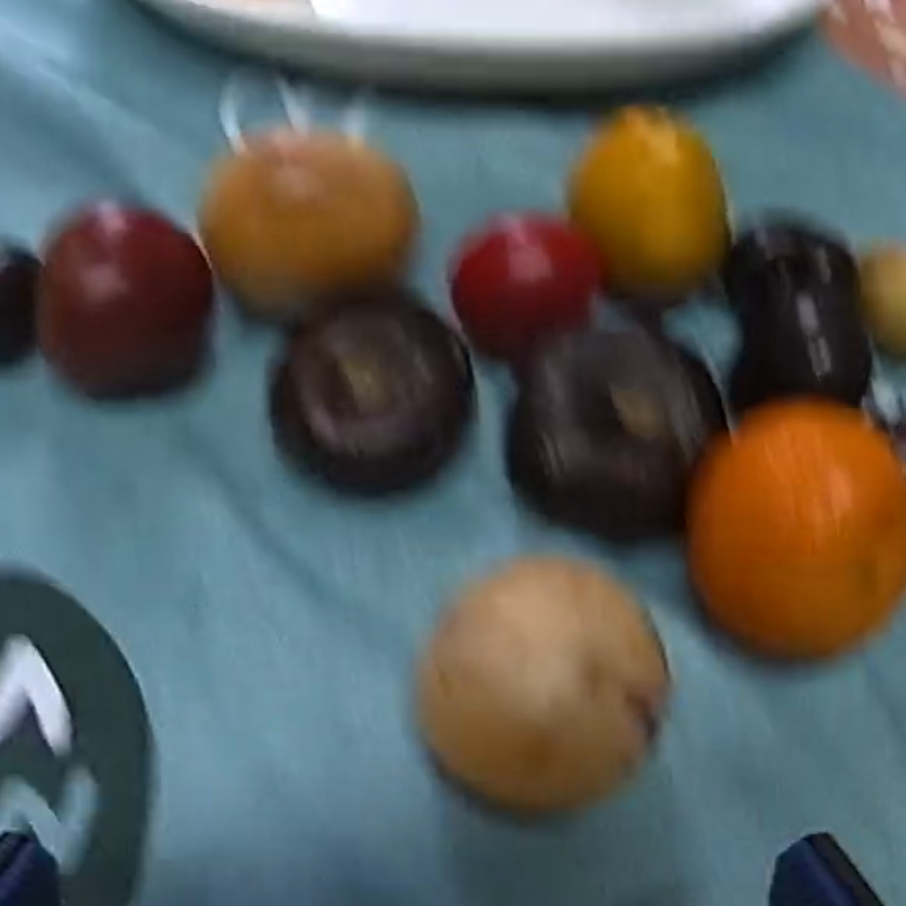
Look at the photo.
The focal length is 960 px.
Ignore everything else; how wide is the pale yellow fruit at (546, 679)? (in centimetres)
about 3.8 centimeters
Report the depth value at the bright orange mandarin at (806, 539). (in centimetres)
about 14.7 centimeters
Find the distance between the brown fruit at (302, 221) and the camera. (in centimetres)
about 17.6 centimeters
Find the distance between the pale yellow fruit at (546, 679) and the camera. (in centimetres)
about 13.9 centimeters
